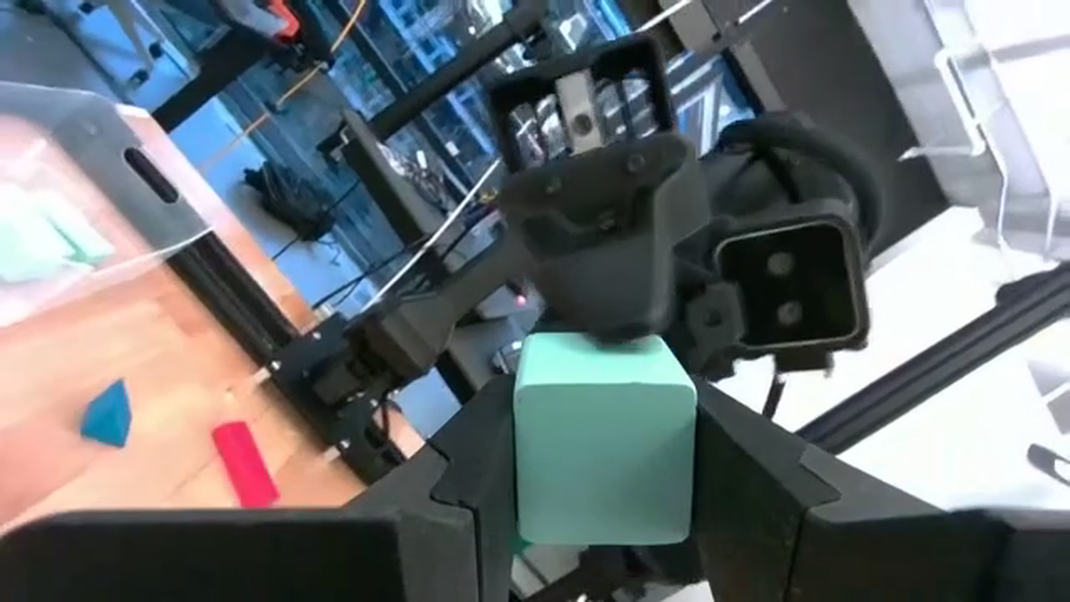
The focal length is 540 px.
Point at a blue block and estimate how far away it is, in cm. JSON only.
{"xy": [106, 420], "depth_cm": 37.4}
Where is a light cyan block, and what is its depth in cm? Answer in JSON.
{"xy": [604, 398], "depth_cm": 8.6}
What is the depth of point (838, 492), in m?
0.061
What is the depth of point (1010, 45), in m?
2.298
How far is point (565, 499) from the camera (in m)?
0.089
